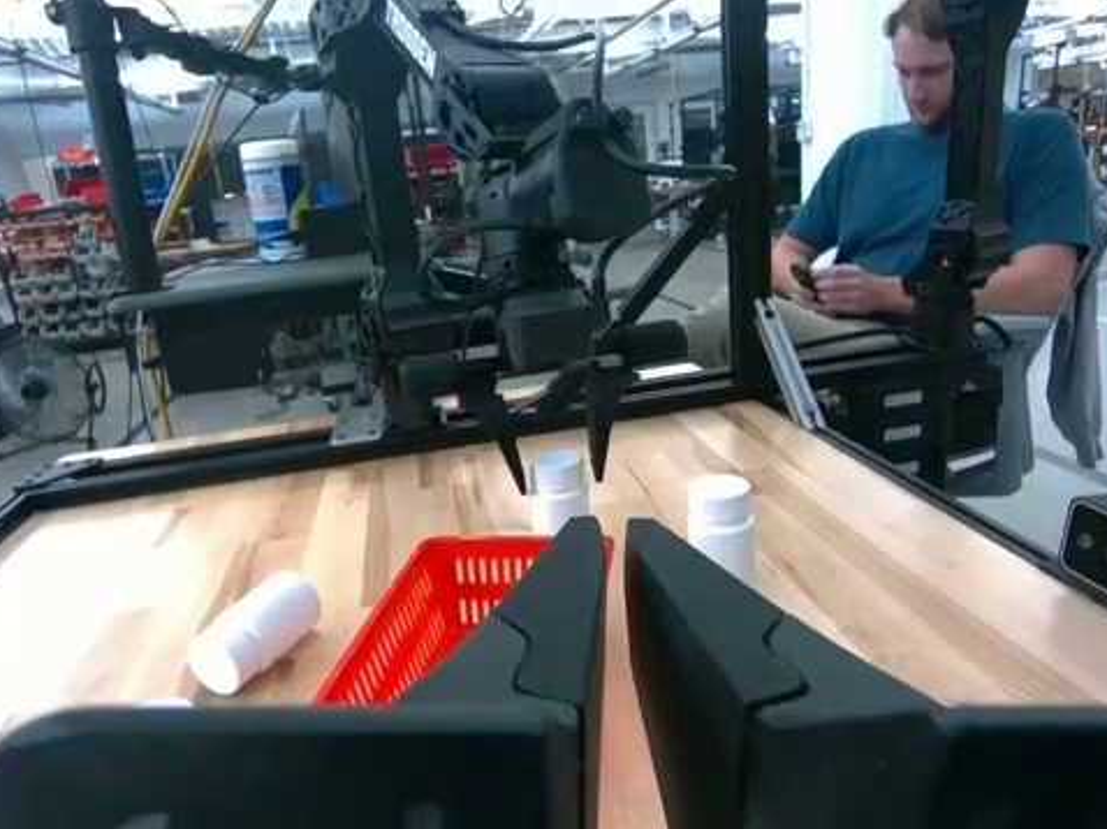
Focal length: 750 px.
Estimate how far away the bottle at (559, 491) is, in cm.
51.8
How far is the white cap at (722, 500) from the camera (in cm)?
43.0
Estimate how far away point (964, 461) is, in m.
0.983
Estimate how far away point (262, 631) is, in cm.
42.0
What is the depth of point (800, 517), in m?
0.554
